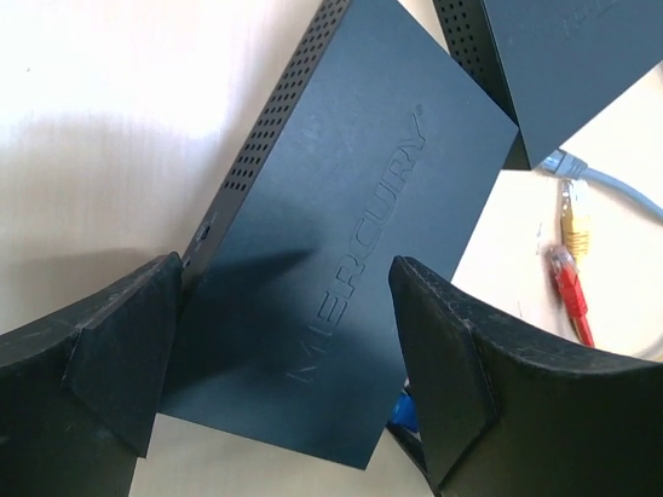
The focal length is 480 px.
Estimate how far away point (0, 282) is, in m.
0.138
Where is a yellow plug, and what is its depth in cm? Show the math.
Pixel: (575, 215)
Edge pixels: (575, 180), (575, 261)
Size in the image = 261 - 180 = 81 px
True size ≈ 4.6 cm
Depth = focal length · true size / size in the image = 480 · 4.6 / 81 = 27.3 cm
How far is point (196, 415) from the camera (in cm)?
14.4
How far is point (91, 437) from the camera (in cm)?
8.8
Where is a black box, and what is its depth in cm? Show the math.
Pixel: (370, 159)
Edge pixels: (242, 434), (424, 31)
Size in the image = √((424 - 242)² + (434 - 31)²) = 442 px
True size ≈ 15.4 cm
Depth = focal length · true size / size in the image = 480 · 15.4 / 442 = 16.7 cm
